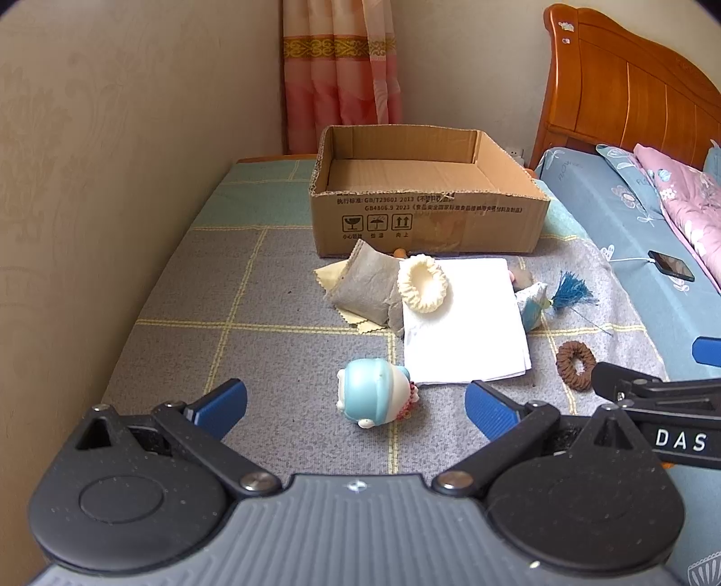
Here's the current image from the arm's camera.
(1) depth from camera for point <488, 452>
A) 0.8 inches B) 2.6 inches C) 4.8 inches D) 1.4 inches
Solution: B)
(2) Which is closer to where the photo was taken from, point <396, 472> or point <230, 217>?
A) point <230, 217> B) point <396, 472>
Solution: B)
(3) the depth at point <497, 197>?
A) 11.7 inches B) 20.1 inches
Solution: A)
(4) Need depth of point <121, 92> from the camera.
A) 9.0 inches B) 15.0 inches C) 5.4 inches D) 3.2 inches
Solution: A)
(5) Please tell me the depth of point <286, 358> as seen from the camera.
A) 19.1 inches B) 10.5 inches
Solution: B)
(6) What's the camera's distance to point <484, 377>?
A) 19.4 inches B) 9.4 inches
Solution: B)
